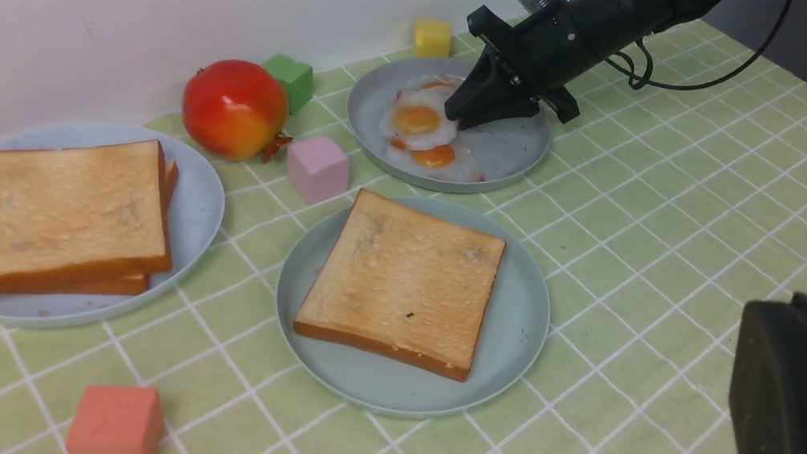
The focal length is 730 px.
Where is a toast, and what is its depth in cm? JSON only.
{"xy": [399, 293], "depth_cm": 50.0}
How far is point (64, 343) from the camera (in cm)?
46.0
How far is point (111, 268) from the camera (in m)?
0.475
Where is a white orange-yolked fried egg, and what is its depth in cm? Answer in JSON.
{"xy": [446, 162], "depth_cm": 66.6}
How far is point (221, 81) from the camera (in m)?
0.562
